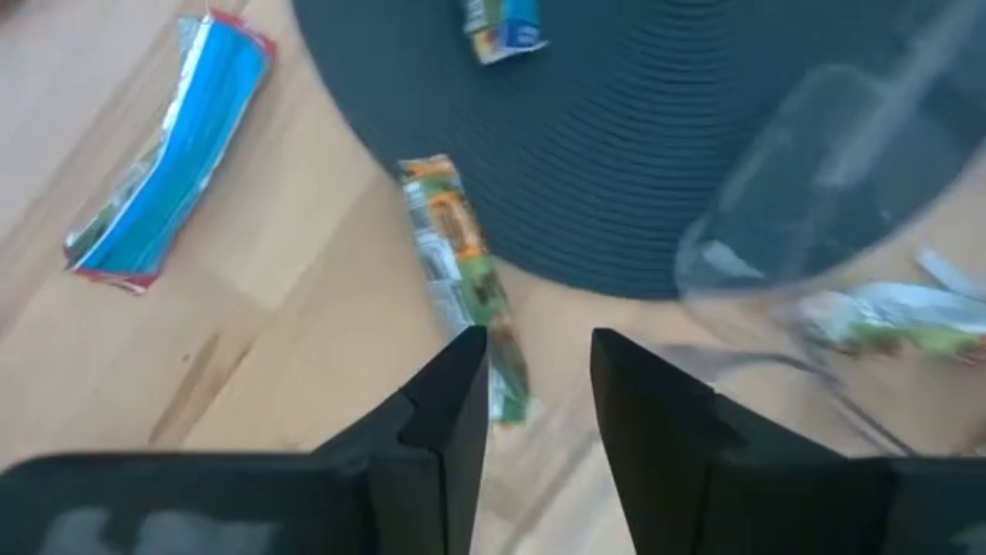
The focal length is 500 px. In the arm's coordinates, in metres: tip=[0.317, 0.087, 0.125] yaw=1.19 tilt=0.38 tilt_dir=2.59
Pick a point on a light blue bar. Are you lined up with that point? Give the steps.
Light blue bar: pixel (168, 156)
Spot straight below the gripper: (498, 322)
Offset right in the image ≈ -0.136 m
Offset up in the image ≈ 0.067 m
Image right, in the arm's axes = (cos(yaw), sin(yaw)) = (cos(1.19), sin(1.19)) = (0.372, 0.928)
Image up, in the arm's axes = (-sin(yaw), cos(yaw)) = (-0.928, 0.372)
Move = offset right × image right + offset up × image up = -0.136 × (0.372, 0.928) + 0.067 × (-0.928, 0.372) = (-0.113, -0.101) m
New position = tip + move = (0.317, 0.087) + (-0.113, -0.101) = (0.204, -0.014) m
Length of the move = √((-0.113)² + (-0.101)²) = 0.152 m
Lined up (within 0.02 m)? 0.152 ≥ 0.02, so no
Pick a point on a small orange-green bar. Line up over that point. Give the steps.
Small orange-green bar: pixel (459, 278)
Spot straight below the gripper: (498, 322)
Offset right in the image ≈ -0.016 m
Offset up in the image ≈ 0.019 m
Image right, in the arm's axes = (cos(yaw), sin(yaw)) = (cos(1.19), sin(1.19)) = (0.372, 0.928)
Image up, in the arm's axes = (-sin(yaw), cos(yaw)) = (-0.928, 0.372)
Move = offset right × image right + offset up × image up = -0.016 × (0.372, 0.928) + 0.019 × (-0.928, 0.372) = (-0.024, -0.008) m
New position = tip + move = (0.317, 0.087) + (-0.024, -0.008) = (0.293, 0.079) m
Length of the move = √((-0.024)² + (-0.008)²) = 0.025 m
Lined up to begin with (within 0.02 m)? 0.025 ≥ 0.02, so no
